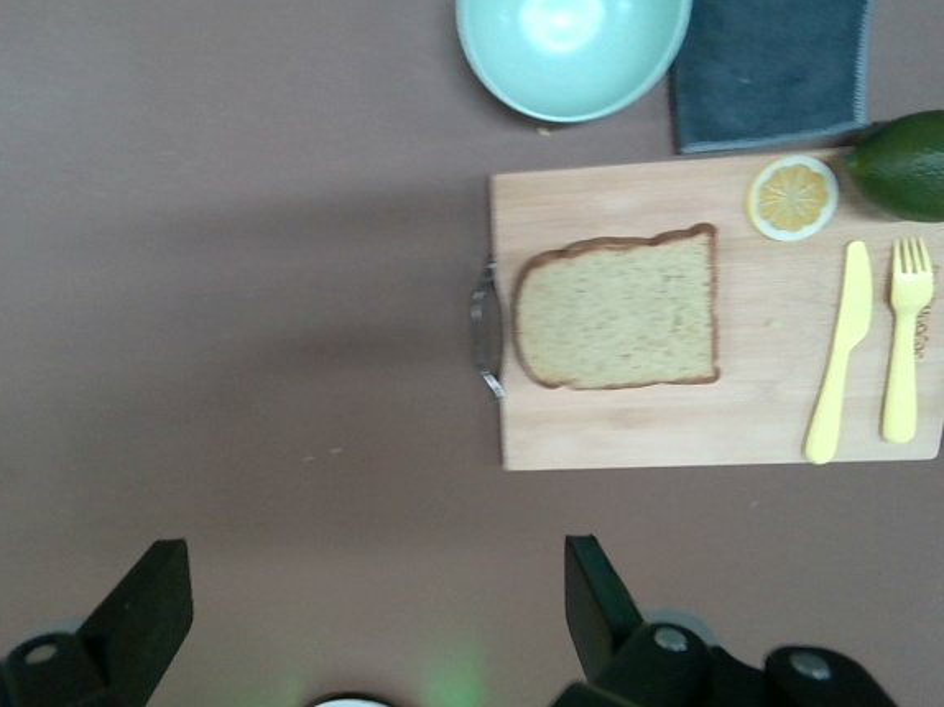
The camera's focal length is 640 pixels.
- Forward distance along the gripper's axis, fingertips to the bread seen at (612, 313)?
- 29.2 centimeters
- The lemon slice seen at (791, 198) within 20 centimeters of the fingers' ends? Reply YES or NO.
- NO
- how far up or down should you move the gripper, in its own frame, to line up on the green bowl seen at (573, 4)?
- 23.2 centimeters up
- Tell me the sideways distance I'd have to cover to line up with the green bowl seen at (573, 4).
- 11.2 centimeters right
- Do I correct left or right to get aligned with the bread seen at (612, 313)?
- Right
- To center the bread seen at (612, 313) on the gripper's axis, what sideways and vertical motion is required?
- 14.9 centimeters right, 2.7 centimeters up
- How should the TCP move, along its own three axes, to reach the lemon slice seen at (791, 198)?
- 26.6 centimeters right, 10.8 centimeters up, 27.9 centimeters forward
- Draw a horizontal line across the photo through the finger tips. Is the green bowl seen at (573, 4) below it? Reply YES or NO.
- NO
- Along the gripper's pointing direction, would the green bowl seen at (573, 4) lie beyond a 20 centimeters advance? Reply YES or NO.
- YES
